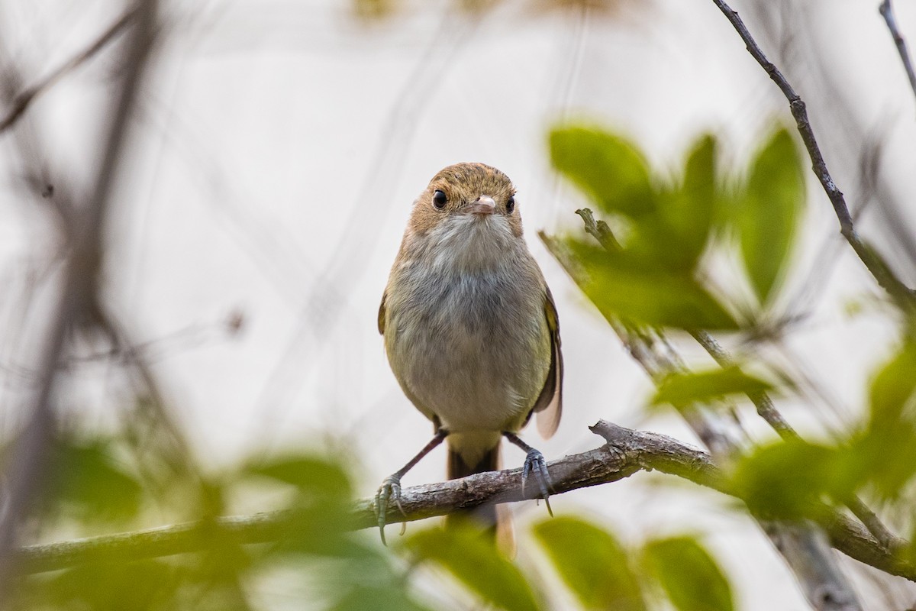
How far back from the lens is the bird perched on branch?
1. 0.137 metres
2. 0.595 metres
3. 0.286 metres
-> 3
quick check: the spot at pixel (620,203) or the spot at pixel (424,389) closer to cam?
1. the spot at pixel (620,203)
2. the spot at pixel (424,389)
-> 1
What's the depth to the spot at pixel (482,315)?
1. 1.006 metres
2. 0.286 metres
3. 0.537 metres
-> 2
